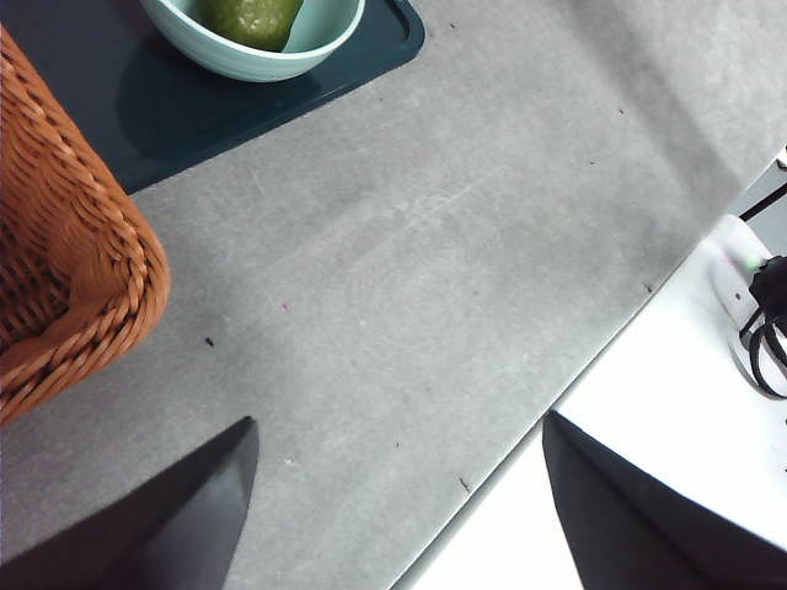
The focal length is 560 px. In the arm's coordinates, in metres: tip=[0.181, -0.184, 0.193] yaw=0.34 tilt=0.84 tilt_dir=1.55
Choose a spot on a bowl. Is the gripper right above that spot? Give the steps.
Bowl: pixel (264, 63)
Going straight down, the gripper lands at: (272, 493)
Gap right in the image ≈ -0.033 m
Gap up in the image ≈ 0.201 m
Image right, in the arm's axes = (cos(yaw), sin(yaw)) = (cos(0.34), sin(0.34)) = (0.943, 0.333)
Image up, in the arm's axes = (-sin(yaw), cos(yaw)) = (-0.333, 0.943)
Move = gap right * image right + gap up * image up = -0.033 * (0.943, 0.333) + 0.201 * (-0.333, 0.943) = (-0.098, 0.179) m
Goal = tip + move = (0.181, -0.184) + (-0.098, 0.179) = (0.083, -0.005) m
Length of the move = sqrt((-0.098)^2 + 0.179^2) = 0.204 m
Lined up (within 0.02 m)? 0.204 >= 0.02, so no
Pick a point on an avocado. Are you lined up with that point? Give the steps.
Avocado: pixel (252, 19)
Going straight down, the gripper lands at: (272, 493)
Gap right in the image ≈ -0.042 m
Gap up in the image ≈ 0.232 m
Image right, in the arm's axes = (cos(yaw), sin(yaw)) = (cos(0.34), sin(0.34)) = (0.943, 0.333)
Image up, in the arm's axes = (-sin(yaw), cos(yaw)) = (-0.333, 0.943)
Move = gap right * image right + gap up * image up = -0.042 * (0.943, 0.333) + 0.232 * (-0.333, 0.943) = (-0.117, 0.205) m
Goal = tip + move = (0.181, -0.184) + (-0.117, 0.205) = (0.064, 0.021) m
Length of the move = sqrt((-0.117)^2 + 0.205^2) = 0.236 m
Lined up (within 0.02 m)? 0.236 >= 0.02, so no
